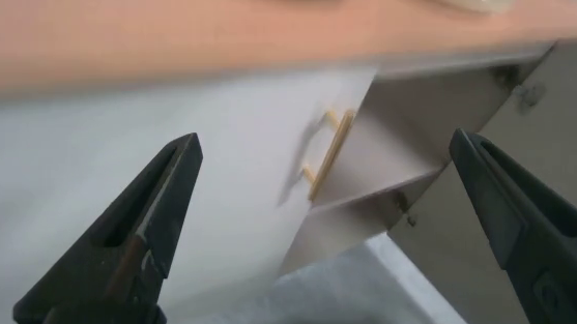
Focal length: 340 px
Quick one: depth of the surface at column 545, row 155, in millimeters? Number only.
546
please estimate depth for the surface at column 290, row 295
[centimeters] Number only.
88.9
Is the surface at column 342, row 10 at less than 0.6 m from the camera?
Yes
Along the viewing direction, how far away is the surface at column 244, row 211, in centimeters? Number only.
41.1
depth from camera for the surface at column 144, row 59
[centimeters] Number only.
16.0
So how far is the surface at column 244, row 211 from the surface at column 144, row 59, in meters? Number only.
0.274
